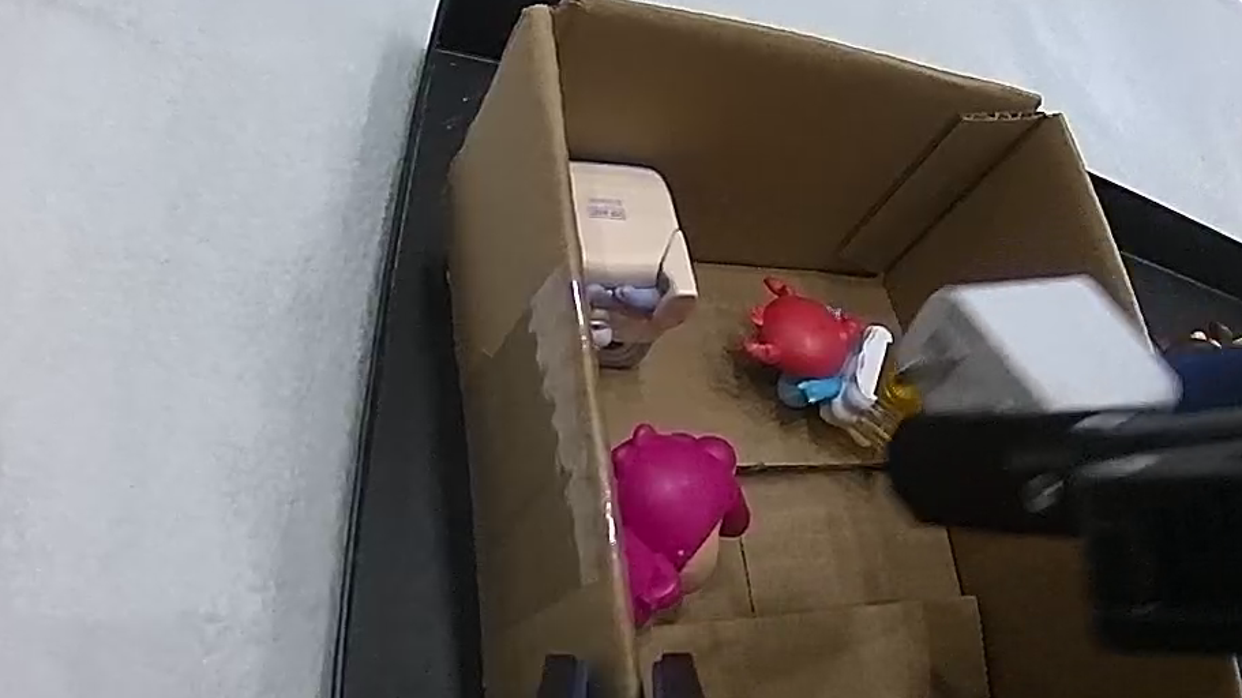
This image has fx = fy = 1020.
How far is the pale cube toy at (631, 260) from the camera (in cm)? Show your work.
Real size ~ 4.9 cm
Edges: (610, 163), (650, 347)
Size in the image = sqrt((650 - 610)**2 + (347 - 163)**2) = 188 px
Depth = focal length * real size / size in the image = 1020 * 4.9 / 188 = 26.6 cm
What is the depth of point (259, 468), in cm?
25.7
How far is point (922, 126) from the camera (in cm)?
26.0
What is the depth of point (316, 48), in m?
0.316
